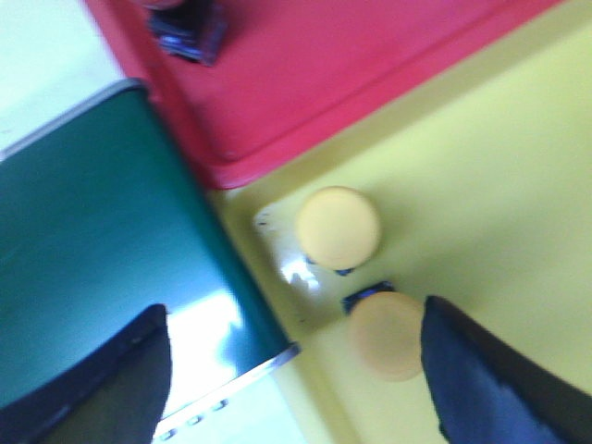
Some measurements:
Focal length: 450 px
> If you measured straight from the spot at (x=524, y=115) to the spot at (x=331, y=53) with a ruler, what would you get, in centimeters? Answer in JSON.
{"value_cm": 12.5}
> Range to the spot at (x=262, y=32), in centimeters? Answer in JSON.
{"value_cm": 30.0}
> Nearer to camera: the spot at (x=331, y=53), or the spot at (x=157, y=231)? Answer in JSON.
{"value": "spot at (x=157, y=231)"}
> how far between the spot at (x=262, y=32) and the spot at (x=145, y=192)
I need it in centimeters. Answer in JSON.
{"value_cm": 14.3}
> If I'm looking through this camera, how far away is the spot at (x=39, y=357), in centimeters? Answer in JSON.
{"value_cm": 22.0}
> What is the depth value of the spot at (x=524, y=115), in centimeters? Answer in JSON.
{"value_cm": 28.1}
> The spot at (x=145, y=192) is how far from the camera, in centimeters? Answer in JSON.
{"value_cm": 22.3}
